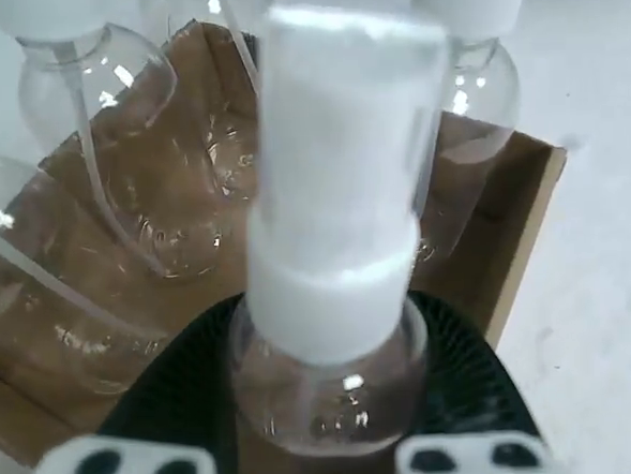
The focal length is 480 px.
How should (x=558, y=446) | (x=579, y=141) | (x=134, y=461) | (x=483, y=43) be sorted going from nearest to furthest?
(x=134, y=461)
(x=483, y=43)
(x=558, y=446)
(x=579, y=141)

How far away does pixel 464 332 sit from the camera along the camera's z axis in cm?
10.6

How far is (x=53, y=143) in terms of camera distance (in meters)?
0.131

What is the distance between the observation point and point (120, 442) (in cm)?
7.8

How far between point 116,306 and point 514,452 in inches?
5.71

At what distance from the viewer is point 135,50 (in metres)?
0.124

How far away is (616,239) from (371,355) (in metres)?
0.153

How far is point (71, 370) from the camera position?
17.3 centimetres

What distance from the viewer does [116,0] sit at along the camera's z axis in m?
0.267

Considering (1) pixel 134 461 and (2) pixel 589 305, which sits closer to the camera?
(1) pixel 134 461

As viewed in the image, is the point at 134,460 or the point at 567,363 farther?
the point at 567,363

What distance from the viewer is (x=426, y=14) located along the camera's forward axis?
0.351ft

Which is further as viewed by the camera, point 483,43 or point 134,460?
point 483,43

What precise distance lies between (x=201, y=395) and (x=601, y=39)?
0.270 m

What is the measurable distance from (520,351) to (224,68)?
0.533 ft

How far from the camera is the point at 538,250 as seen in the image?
0.642 feet

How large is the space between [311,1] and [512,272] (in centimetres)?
21.4

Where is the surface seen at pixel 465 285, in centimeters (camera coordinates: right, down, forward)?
(5.9, 1.9, 18.7)

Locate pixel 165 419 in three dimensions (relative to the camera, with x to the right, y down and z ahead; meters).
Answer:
(-0.026, 0.032, 0.086)

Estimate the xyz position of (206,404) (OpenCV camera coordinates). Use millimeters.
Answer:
(-20, 31, 91)

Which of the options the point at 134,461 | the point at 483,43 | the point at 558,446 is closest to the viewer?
the point at 134,461

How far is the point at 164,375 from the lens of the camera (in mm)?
97
